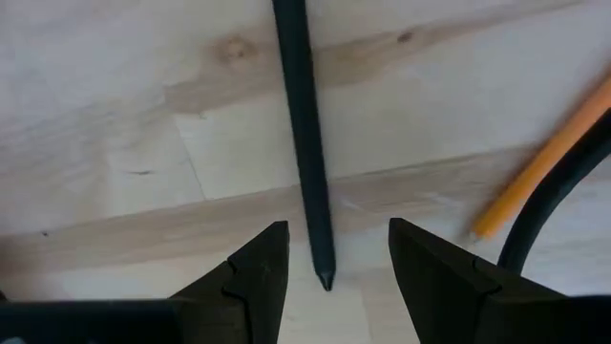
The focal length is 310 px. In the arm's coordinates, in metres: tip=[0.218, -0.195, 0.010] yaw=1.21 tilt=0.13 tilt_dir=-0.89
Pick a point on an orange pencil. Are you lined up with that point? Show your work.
Orange pencil: pixel (544, 172)
Spot straight below the gripper: (335, 192)
Gap right in the image ~ 0.080 m
Gap up in the image ~ 0.013 m
Image right, in the arm's axes = (cos(yaw), sin(yaw)) = (cos(1.21), sin(1.21)) = (0.353, 0.936)
Image up, in the arm's axes = (-sin(yaw), cos(yaw)) = (-0.936, 0.353)
Move = gap right * image right + gap up * image up = 0.080 * (0.353, 0.936) + 0.013 * (-0.936, 0.353) = (0.016, 0.079) m
Goal = tip + move = (0.218, -0.195) + (0.016, 0.079) = (0.234, -0.116) m
Distance to move = sqrt(0.016**2 + 0.079**2) = 0.081 m
Lined up (within 0.02 m)? 0.081 >= 0.02, so no
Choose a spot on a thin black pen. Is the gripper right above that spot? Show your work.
Thin black pen: pixel (305, 143)
Spot straight below the gripper: (335, 192)
Gap right in the image ~ -0.013 m
Gap up in the image ~ 0.023 m
Image right, in the arm's axes = (cos(yaw), sin(yaw)) = (cos(1.21), sin(1.21)) = (0.353, 0.936)
Image up, in the arm's axes = (-sin(yaw), cos(yaw)) = (-0.936, 0.353)
Move = gap right * image right + gap up * image up = -0.013 * (0.353, 0.936) + 0.023 * (-0.936, 0.353) = (-0.026, -0.004) m
Goal = tip + move = (0.218, -0.195) + (-0.026, -0.004) = (0.192, -0.199) m
Distance to move = sqrt((-0.026)**2 + (-0.004)**2) = 0.026 m
Lined up (within 0.02 m)? 0.026 >= 0.02, so no
